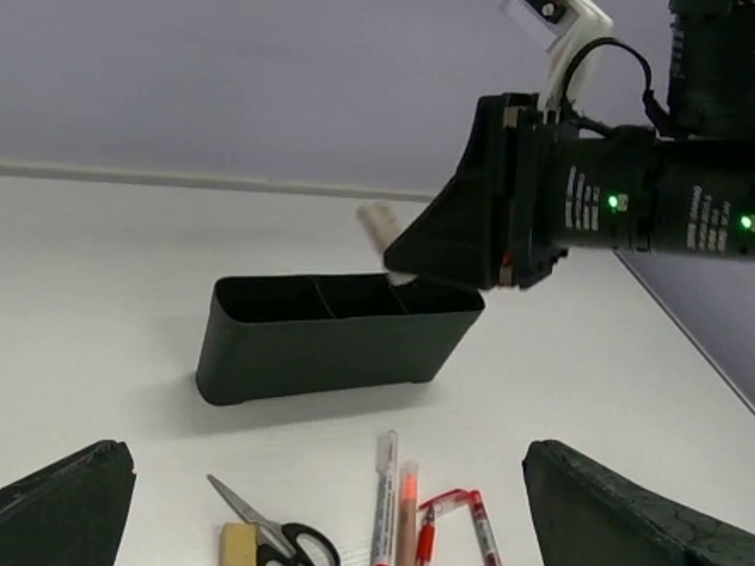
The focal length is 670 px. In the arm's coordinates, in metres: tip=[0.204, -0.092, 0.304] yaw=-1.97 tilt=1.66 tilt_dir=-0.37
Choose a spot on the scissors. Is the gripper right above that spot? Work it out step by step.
Scissors: at (273, 542)
Where the gripper would land: below the picture
Gap right in the picture ≈ 0.049 m
Gap up in the picture ≈ 0.152 m
Picture right, in the arm's axes = (cos(yaw), sin(yaw)) = (cos(-1.97), sin(-1.97)) = (-0.389, -0.921)
Picture up, in the arm's axes = (-sin(yaw), cos(yaw)) = (0.921, -0.389)
Move = gap right × picture right + gap up × picture up = 0.049 × (-0.389, -0.921) + 0.152 × (0.921, -0.389) = (0.121, -0.104) m
New position = tip + move = (0.204, -0.092) + (0.121, -0.104) = (0.325, -0.196) m
Length of the move = √(0.121² + (-0.104)²) = 0.160 m
Lined up (within 0.02 m)? 0.160 ≥ 0.02, so no
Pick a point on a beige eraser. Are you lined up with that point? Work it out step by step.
Beige eraser: at (239, 548)
Where the gripper would land: below the picture
Gap right in the picture ≈ 0.024 m
Gap up in the picture ≈ 0.138 m
Picture right, in the arm's axes = (cos(yaw), sin(yaw)) = (cos(-1.97), sin(-1.97)) = (-0.389, -0.921)
Picture up, in the arm's axes = (-sin(yaw), cos(yaw)) = (0.921, -0.389)
Move = gap right × picture right + gap up × picture up = 0.024 × (-0.389, -0.921) + 0.138 × (0.921, -0.389) = (0.118, -0.076) m
New position = tip + move = (0.204, -0.092) + (0.118, -0.076) = (0.322, -0.168) m
Length of the move = √(0.118² + (-0.076)²) = 0.140 m
Lined up (within 0.02 m)? 0.140 ≥ 0.02, so no
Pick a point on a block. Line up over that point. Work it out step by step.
Block: at (377, 222)
Where the gripper would land: below the picture
Gap right in the picture ≈ 0.062 m
Gap up in the picture ≈ 0.289 m
Picture right, in the arm's axes = (cos(yaw), sin(yaw)) = (cos(-1.97), sin(-1.97)) = (-0.389, -0.921)
Picture up, in the arm's axes = (-sin(yaw), cos(yaw)) = (0.921, -0.389)
Move = gap right × picture right + gap up × picture up = 0.062 × (-0.389, -0.921) + 0.289 × (0.921, -0.389) = (0.242, -0.170) m
New position = tip + move = (0.204, -0.092) + (0.242, -0.170) = (0.446, -0.262) m
Length of the move = √(0.242² + (-0.170)²) = 0.296 m
Lined up to begin with (within 0.02 m)? 0.296 ≥ 0.02, so no
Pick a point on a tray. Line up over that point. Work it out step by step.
Tray: at (314, 350)
Where the gripper would land: below the picture
Gap right in the picture ≈ 0.055 m
Gap up in the picture ≈ 0.285 m
Picture right, in the arm's axes = (cos(yaw), sin(yaw)) = (cos(-1.97), sin(-1.97)) = (-0.389, -0.921)
Picture up, in the arm's axes = (-sin(yaw), cos(yaw)) = (0.921, -0.389)
Move = gap right × picture right + gap up × picture up = 0.055 × (-0.389, -0.921) + 0.285 × (0.921, -0.389) = (0.241, -0.162) m
New position = tip + move = (0.204, -0.092) + (0.241, -0.162) = (0.445, -0.254) m
Length of the move = √(0.241² + (-0.162)²) = 0.290 m
Lined up to begin with (within 0.02 m)? 0.290 ≥ 0.02, so no
